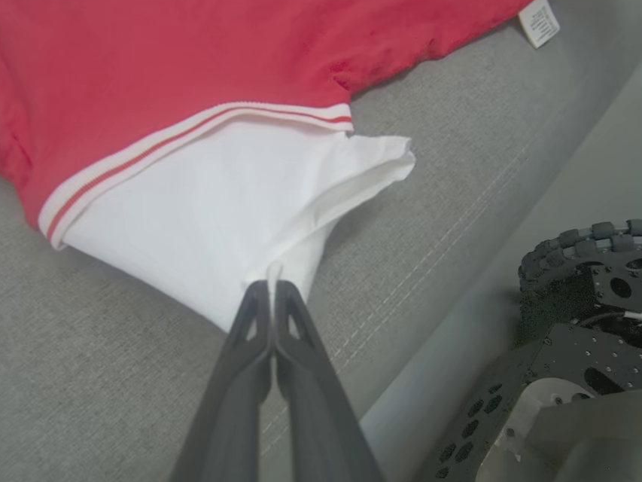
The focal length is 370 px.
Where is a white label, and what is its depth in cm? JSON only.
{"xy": [538, 21], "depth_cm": 26.8}
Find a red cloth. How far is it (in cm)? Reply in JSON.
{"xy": [103, 57], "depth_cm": 18.1}
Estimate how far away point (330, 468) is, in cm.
5.8
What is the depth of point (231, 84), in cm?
18.5
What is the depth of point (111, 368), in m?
0.142
